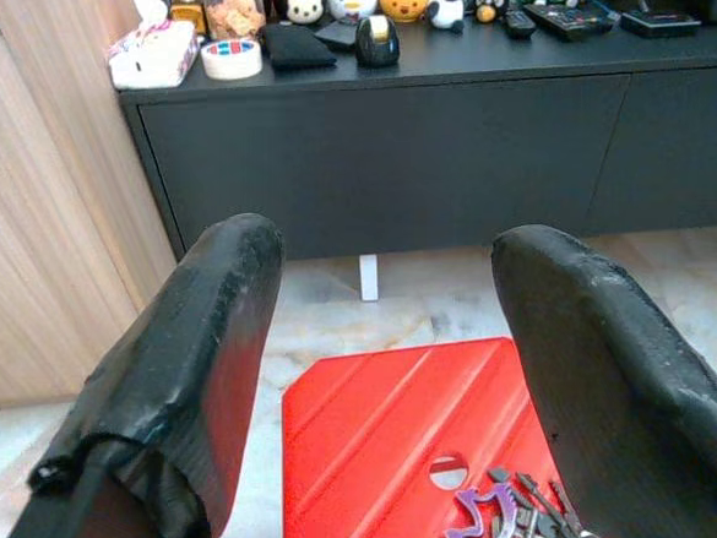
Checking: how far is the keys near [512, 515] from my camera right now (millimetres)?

Close to 373 mm.

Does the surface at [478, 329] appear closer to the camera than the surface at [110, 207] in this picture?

no

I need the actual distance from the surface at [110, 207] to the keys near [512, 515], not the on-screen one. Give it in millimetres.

About 635 mm, straight-line.

